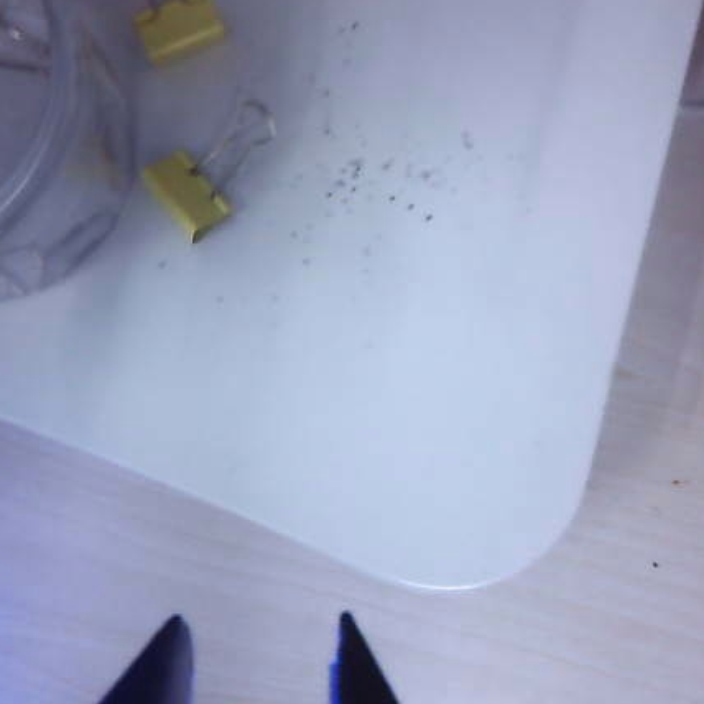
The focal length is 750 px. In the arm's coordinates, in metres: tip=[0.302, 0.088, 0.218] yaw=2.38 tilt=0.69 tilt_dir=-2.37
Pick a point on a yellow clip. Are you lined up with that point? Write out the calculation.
Yellow clip: pixel (173, 178)
Where the gripper would land if lowered vertically: (302, 510)
Gap right in the picture ≈ -0.043 m
Gap up in the picture ≈ 0.103 m
Picture right, in the arm's axes = (cos(yaw), sin(yaw)) = (cos(2.38), sin(2.38)) = (-0.724, 0.690)
Picture up, in the arm's axes = (-sin(yaw), cos(yaw)) = (-0.690, -0.724)
Move = gap right × picture right + gap up × picture up = -0.043 × (-0.724, 0.690) + 0.103 × (-0.690, -0.724) = (-0.040, -0.104) m
Target = tip + move = (0.302, 0.088) + (-0.040, -0.104) = (0.262, -0.016) m
Distance to move = √((-0.040)² + (-0.104)²) = 0.111 m
Lined up (within 0.02 m)? 0.111 ≥ 0.02, so no
